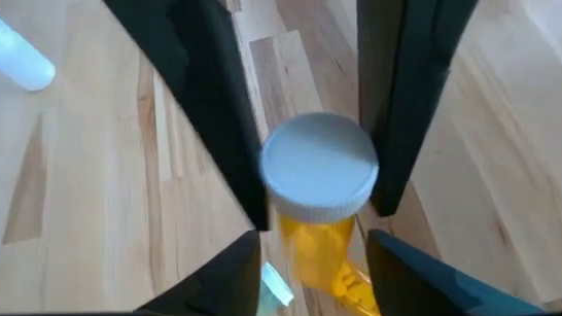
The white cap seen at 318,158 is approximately 0.027 meters in width.
